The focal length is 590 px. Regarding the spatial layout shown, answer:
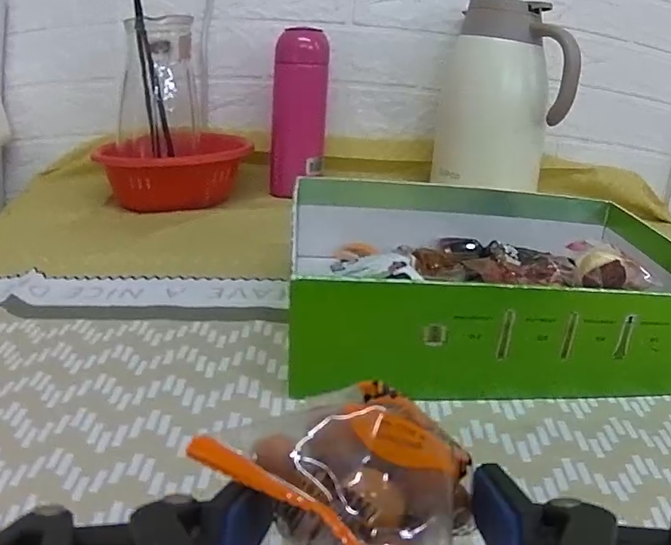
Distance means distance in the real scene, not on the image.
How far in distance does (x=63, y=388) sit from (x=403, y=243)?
0.968 feet

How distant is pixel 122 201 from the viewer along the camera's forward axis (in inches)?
24.45

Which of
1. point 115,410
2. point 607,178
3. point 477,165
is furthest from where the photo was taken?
point 607,178

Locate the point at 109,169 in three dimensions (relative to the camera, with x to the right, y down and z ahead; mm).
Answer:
(-244, -114, 603)

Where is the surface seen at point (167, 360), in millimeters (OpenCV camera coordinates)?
(-99, 50, 337)

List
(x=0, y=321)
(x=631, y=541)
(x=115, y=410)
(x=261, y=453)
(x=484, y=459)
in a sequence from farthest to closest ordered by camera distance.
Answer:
(x=0, y=321)
(x=115, y=410)
(x=484, y=459)
(x=261, y=453)
(x=631, y=541)

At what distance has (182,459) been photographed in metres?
0.26

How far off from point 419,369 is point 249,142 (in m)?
0.45

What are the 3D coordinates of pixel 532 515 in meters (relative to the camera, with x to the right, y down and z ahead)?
(0.036, 0.045, 0.099)

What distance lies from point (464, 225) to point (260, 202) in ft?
0.85

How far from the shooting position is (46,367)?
1.056 ft

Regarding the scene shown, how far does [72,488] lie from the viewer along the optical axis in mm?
232

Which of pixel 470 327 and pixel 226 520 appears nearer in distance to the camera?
pixel 226 520

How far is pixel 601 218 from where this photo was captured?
495mm

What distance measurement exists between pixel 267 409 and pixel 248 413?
0.01 m

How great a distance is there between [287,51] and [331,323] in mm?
447

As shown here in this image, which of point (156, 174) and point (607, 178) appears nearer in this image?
point (156, 174)

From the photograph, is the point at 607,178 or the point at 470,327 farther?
the point at 607,178

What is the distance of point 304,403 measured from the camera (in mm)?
304

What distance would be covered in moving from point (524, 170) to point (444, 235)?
229mm

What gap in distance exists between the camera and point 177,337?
0.36 metres

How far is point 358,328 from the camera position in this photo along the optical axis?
11.44 inches

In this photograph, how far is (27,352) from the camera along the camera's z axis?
0.34 m
